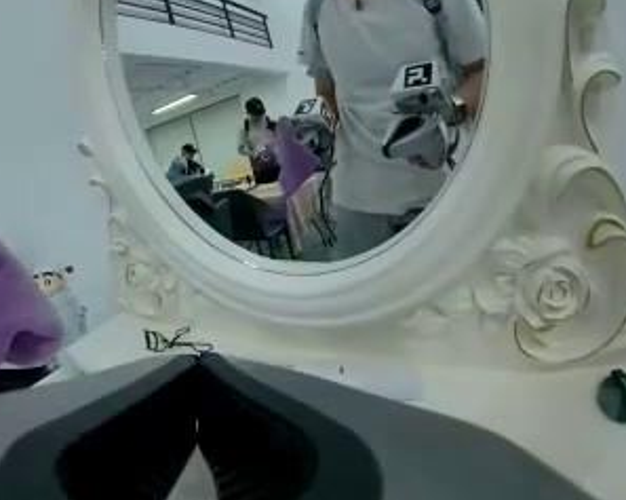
what is distance of the point at <456, 366> to the camera
(in m) Tell me briefly. 0.330 m from the camera.
Camera-wise, the point at <186, 9> or the point at <232, 323>, which is closer? Answer in a sentence. It looks like the point at <232, 323> is nearer.
Which of the point at <485, 178> and the point at <129, 252> is the camera farther from? Answer in a sentence. The point at <129, 252> is further away.
How far off is the point at <171, 226> from whoever took this picture? (in m) Answer in a sentence. I'd say 0.395 m.
What's the distance from my viewpoint to the point at <121, 391>? (in m) Answer in a sentence. The depth is 0.072 m.
Could you work out the distance between the point at <129, 252> and the point at <171, 226>? (in m) Answer in a sentence. It comes to 0.113 m.
Straight-line distance, the point at <485, 178> to the point at <232, 323>? (in m) Answer in a sentence. It's about 0.323 m.
